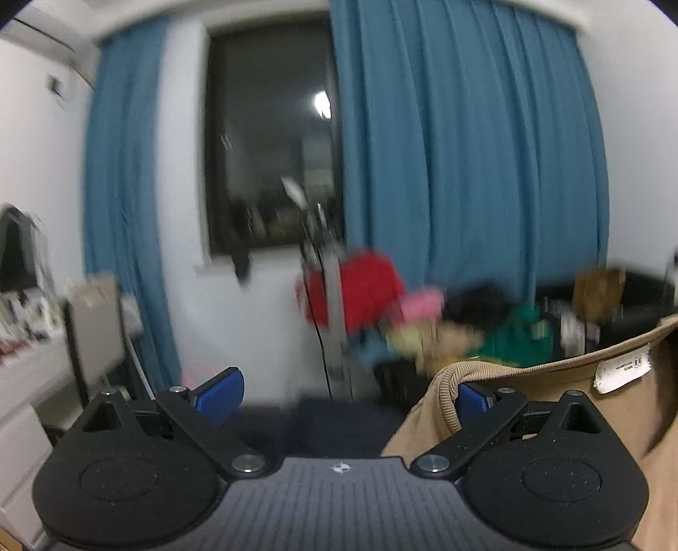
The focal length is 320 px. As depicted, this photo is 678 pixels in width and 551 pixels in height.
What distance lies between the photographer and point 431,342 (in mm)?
1144

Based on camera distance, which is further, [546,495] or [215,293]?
[215,293]

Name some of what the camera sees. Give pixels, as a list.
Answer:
- dark window (271, 140)
- white label (621, 369)
- tan garment (565, 379)

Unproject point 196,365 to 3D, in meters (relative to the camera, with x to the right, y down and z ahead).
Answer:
(-0.893, 0.419, 1.749)

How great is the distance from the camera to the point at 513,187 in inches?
55.35

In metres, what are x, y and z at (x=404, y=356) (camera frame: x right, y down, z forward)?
(0.236, 0.227, 1.175)

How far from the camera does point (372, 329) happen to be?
1.352 meters

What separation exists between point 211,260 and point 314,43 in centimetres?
144.4

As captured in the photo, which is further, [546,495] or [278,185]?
[278,185]

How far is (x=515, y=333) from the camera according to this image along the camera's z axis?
106.8 centimetres

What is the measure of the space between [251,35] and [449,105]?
127.8 centimetres

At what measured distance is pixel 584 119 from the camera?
131.4 cm

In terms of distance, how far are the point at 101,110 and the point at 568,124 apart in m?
2.893

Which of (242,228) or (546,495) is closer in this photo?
(546,495)

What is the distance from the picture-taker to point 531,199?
1410mm

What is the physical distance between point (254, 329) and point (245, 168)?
921mm

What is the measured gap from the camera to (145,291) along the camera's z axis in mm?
1595

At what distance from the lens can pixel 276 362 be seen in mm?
1752
